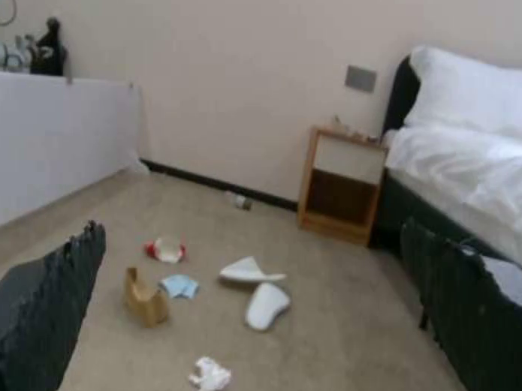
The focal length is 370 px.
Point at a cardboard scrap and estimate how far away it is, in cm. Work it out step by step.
Pixel: (144, 299)
Endpoints: (130, 311), (153, 287)
Apparent size = √((153 - 130)² + (311 - 287)²) = 33 px
Real size ≈ 10.4 cm
Depth = focal length · real size / apparent size = 370 · 10.4 / 33 = 116.6 cm
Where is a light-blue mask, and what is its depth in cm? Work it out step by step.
Pixel: (180, 287)
Endpoints: (162, 286), (199, 286)
Apparent size = 199 - 162 = 37 px
Real size ≈ 12.5 cm
Depth = focal length · real size / apparent size = 370 · 12.5 / 37 = 125.0 cm
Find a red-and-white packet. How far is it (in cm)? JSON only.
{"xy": [166, 251], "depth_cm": 141.0}
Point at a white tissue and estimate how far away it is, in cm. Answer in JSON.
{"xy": [211, 378], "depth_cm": 88.2}
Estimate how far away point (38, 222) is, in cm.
142.6
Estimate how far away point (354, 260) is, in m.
1.868
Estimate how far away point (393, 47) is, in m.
2.143
